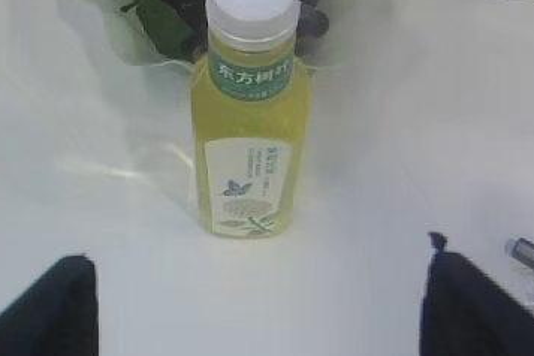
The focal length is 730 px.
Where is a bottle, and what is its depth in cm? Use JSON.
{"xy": [250, 81], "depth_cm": 33.5}
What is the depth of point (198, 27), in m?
0.501
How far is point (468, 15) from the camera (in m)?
0.571
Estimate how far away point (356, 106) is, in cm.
52.3
